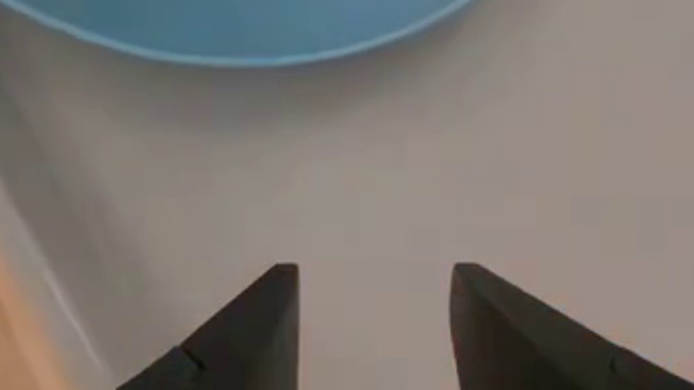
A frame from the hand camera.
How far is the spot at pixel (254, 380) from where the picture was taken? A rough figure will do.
7 cm
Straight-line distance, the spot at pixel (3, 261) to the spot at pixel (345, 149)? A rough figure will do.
12 cm
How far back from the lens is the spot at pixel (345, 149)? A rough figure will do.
23 cm
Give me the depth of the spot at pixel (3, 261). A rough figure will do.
20 cm
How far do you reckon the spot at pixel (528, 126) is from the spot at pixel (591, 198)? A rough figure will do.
3 cm
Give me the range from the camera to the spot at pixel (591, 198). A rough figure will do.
24 cm
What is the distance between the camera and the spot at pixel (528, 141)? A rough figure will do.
24 cm
